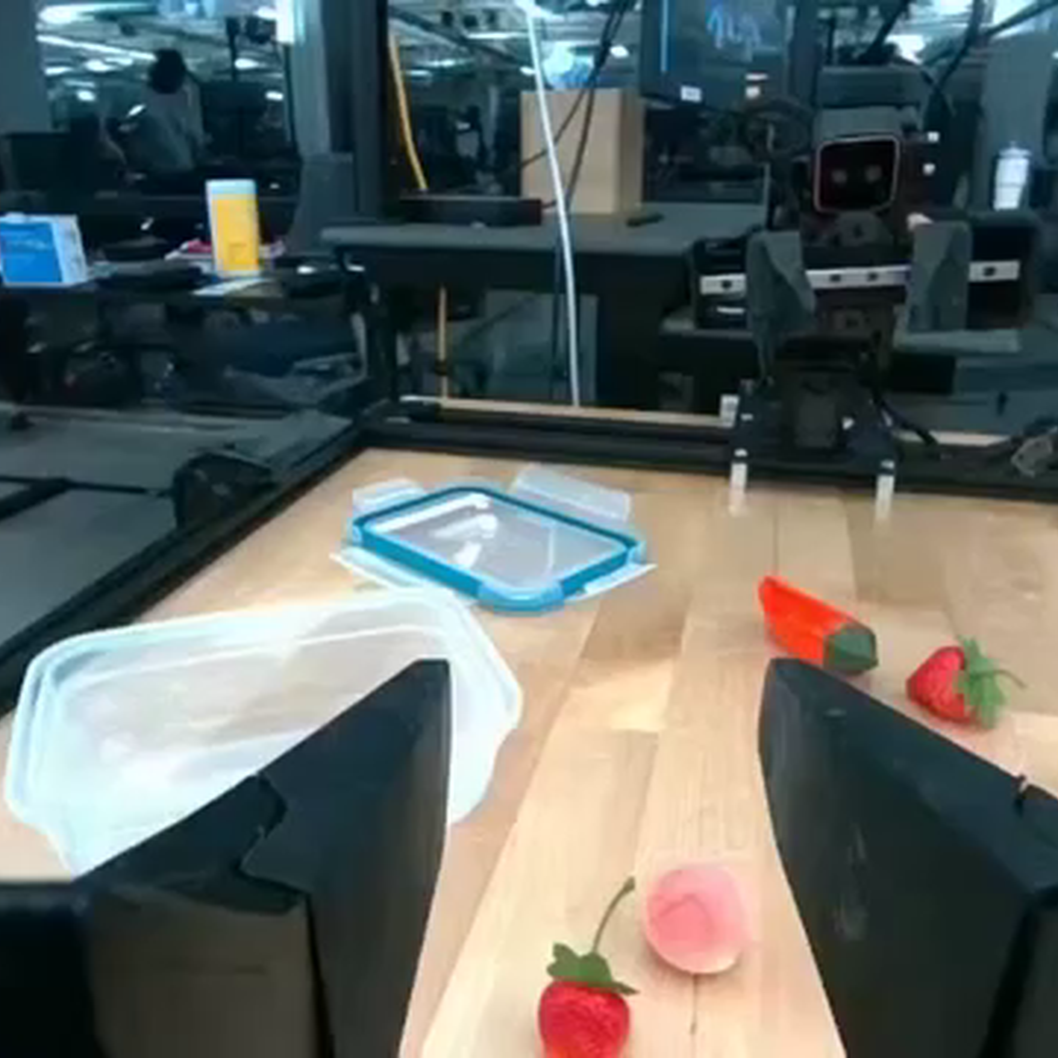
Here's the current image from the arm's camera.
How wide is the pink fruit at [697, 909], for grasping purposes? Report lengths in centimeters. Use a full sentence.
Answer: The pink fruit at [697, 909] measures 3.2 centimeters across.
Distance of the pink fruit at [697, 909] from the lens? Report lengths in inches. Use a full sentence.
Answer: The pink fruit at [697, 909] lies at roughly 11.7 inches from the camera.
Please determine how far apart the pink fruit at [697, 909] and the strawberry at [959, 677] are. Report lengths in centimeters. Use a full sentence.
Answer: The Euclidean distance from the pink fruit at [697, 909] to the strawberry at [959, 677] measures 19.2 centimeters.
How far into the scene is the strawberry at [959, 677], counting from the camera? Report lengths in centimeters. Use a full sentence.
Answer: The strawberry at [959, 677] has a depth from the camera of 42.0 centimeters.
